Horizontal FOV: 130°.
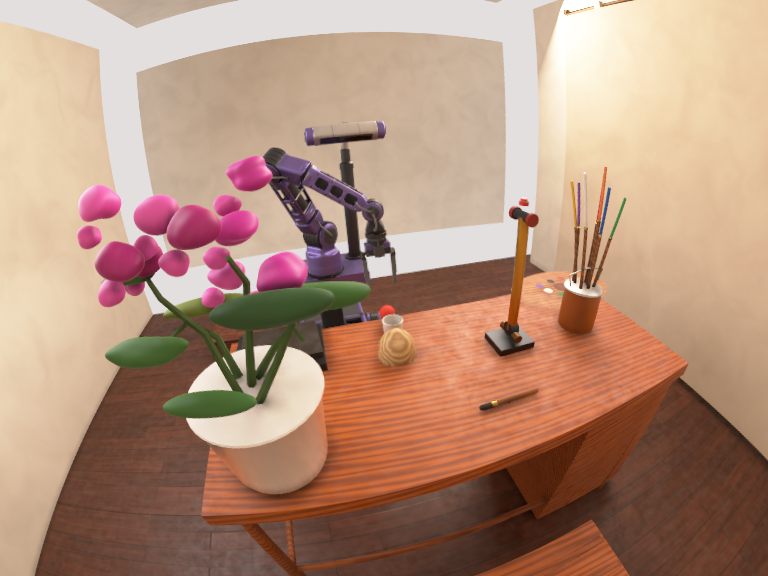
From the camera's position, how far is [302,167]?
0.952 m

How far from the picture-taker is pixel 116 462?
4.431 ft

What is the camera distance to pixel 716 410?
130.9 cm

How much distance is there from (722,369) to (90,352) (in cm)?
417.3

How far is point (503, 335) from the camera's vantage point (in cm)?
104.4

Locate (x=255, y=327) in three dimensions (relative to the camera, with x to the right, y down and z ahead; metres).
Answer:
(-0.167, 0.051, 0.418)

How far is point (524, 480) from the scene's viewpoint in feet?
3.864

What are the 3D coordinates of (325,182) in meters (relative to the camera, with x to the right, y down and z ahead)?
(-0.177, -0.319, 0.983)

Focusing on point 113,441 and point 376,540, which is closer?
point 376,540

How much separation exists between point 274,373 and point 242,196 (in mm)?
3860

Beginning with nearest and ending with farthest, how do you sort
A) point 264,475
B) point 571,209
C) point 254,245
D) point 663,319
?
point 264,475 < point 663,319 < point 571,209 < point 254,245

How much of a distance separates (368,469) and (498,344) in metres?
0.559

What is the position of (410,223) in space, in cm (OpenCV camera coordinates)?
(35.8, -87.1, 451.2)

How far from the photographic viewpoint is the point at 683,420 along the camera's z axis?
4.409ft

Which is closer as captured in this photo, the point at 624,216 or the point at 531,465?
the point at 531,465

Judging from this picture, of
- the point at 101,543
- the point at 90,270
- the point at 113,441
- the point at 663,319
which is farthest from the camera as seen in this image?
the point at 90,270

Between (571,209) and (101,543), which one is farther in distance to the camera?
(571,209)

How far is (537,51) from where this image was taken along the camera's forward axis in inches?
96.72

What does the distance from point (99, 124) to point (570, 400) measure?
3.640m

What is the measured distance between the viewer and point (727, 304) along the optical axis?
121.3cm

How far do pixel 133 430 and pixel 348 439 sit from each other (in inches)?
70.43

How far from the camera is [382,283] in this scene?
3225 mm

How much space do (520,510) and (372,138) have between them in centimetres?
150.7
